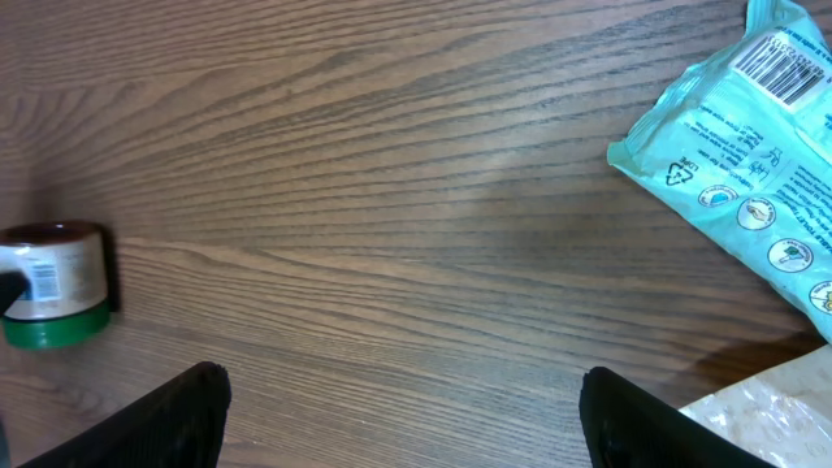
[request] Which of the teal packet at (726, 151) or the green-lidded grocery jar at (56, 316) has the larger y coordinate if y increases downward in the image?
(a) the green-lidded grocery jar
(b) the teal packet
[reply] a
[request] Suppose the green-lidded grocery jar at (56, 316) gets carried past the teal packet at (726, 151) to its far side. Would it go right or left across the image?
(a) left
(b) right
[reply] b
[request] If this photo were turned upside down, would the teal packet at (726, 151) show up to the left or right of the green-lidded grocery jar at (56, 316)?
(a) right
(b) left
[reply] b
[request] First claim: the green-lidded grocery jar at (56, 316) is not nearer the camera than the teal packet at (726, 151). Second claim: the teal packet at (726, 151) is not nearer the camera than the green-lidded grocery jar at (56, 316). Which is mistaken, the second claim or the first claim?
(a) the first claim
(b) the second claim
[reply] b
